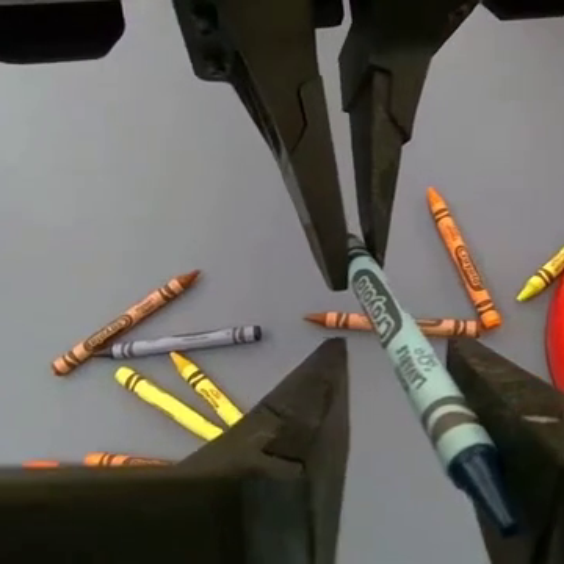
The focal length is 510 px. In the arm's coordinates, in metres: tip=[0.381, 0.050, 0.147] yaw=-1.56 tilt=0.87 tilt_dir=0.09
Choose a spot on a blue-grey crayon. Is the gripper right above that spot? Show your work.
Blue-grey crayon: pixel (461, 439)
Going straight down, the gripper lands at: (396, 370)
Gap right in the picture ≈ 0.009 m
Gap up in the picture ≈ -0.020 m
Picture right, in the arm's axes = (cos(yaw), sin(yaw)) = (cos(-1.56), sin(-1.56)) = (0.011, -1.000)
Picture up, in the arm's axes = (-sin(yaw), cos(yaw)) = (1.000, 0.011)
Move = gap right * picture right + gap up * picture up = 0.009 * (0.011, -1.000) + (-0.020) * (1.000, 0.011) = (-0.020, -0.009) m
Target = tip + move = (0.381, 0.050) + (-0.020, -0.009) = (0.361, 0.041) m
Distance to move = sqrt((-0.020)^2 + (-0.009)^2) = 0.022 m
Lined up (within 0.02 m)? 0.022 >= 0.02, so no
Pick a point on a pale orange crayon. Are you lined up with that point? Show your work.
Pale orange crayon: pixel (489, 314)
Going straight down, the gripper lands at: (396, 370)
Gap right in the picture ≈ 0.048 m
Gap up in the picture ≈ 0.075 m
Picture right, in the arm's axes = (cos(yaw), sin(yaw)) = (cos(-1.56), sin(-1.56)) = (0.011, -1.000)
Picture up, in the arm's axes = (-sin(yaw), cos(yaw)) = (1.000, 0.011)
Move = gap right * picture right + gap up * picture up = 0.048 * (0.011, -1.000) + 0.075 * (1.000, 0.011) = (0.076, -0.047) m
Target = tip + move = (0.381, 0.050) + (0.076, -0.047) = (0.457, 0.003) m
Distance to move = sqrt(0.076^2 + (-0.047)^2) = 0.089 m
Lined up (within 0.02 m)? 0.089 >= 0.02, so no
